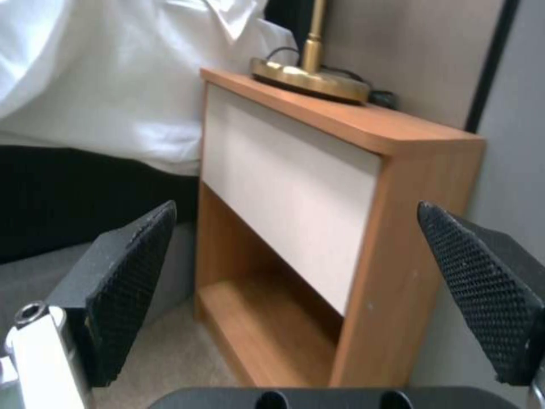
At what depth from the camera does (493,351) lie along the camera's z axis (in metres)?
0.08

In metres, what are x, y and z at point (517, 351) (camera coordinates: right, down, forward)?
(0.066, 0.030, 0.074)

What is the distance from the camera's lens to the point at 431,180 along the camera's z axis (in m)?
0.38

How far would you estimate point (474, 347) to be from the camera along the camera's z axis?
550mm

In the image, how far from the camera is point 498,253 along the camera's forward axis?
8.2cm

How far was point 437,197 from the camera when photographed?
415mm

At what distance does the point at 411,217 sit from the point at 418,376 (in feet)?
1.40

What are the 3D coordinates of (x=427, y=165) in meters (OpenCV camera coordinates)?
(0.200, -0.038, 0.355)

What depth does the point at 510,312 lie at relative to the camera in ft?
0.25

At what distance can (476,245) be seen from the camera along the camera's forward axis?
87 millimetres

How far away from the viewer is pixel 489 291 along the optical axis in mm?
82

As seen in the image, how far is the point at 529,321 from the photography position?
71mm

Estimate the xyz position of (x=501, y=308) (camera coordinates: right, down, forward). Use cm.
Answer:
(6.6, 2.3, 7.9)
